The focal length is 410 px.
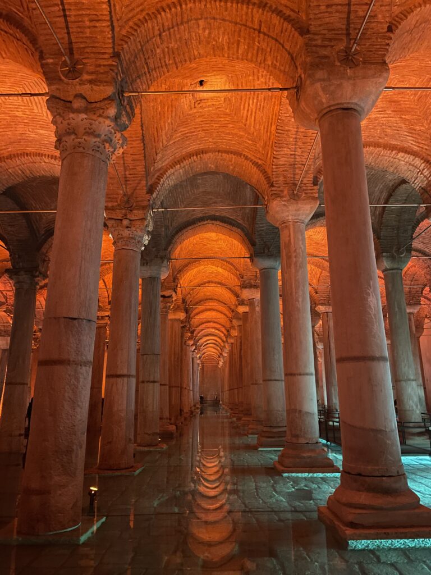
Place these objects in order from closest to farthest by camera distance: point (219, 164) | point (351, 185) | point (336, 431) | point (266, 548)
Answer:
1. point (266, 548)
2. point (351, 185)
3. point (219, 164)
4. point (336, 431)

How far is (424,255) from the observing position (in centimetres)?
1411

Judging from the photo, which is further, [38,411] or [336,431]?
[336,431]

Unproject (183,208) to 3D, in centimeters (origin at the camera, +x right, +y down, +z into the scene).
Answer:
(-67, -166, 867)

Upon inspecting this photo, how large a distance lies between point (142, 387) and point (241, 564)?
692cm

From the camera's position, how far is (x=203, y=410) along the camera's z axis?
32.2 meters

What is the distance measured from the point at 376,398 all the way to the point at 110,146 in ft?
13.3

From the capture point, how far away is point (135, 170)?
26.2 feet

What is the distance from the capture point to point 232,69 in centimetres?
737

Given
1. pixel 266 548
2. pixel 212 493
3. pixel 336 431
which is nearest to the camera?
pixel 266 548

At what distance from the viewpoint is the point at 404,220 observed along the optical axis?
11648 mm

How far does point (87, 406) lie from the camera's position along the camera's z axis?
4086mm

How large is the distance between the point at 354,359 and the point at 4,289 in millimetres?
17901

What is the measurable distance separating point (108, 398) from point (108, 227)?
323 centimetres

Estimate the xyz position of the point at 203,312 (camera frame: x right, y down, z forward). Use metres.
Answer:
(-0.78, 1.61, 26.58)

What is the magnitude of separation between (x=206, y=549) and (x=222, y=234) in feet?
39.4

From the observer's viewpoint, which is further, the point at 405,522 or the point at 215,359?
the point at 215,359

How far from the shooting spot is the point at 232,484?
586 cm

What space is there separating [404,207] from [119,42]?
30.1 ft

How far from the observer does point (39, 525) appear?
3.57 meters

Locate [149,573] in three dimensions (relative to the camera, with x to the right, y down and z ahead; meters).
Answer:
(-0.48, 2.07, 2.98)

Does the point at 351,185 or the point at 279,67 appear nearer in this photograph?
the point at 351,185

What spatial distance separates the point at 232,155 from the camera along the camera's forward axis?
9.12 meters
